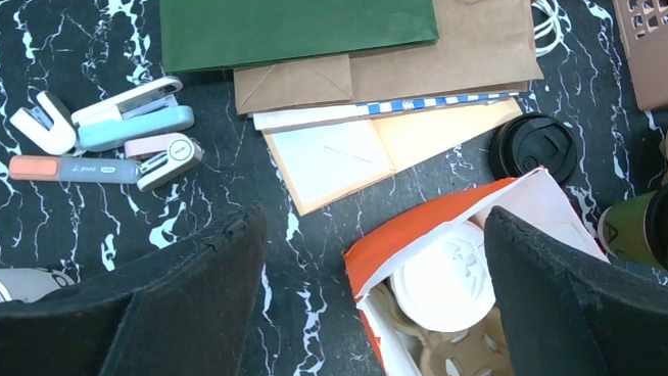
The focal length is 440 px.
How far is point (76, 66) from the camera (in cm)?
44.8
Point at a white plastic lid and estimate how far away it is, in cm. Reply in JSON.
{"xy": [441, 282], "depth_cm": 33.5}
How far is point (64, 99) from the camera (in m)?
0.443
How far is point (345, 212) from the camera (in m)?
0.461
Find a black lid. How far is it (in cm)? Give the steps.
Pixel: (531, 142)
Endpoints: (491, 143), (576, 151)
Apparent span = √((576 - 491)² + (151 - 143)²) = 85 px
True span ≈ 8.8 cm
Depth = focal length × true span / apparent span = 440 × 8.8 / 85 = 45.6 cm
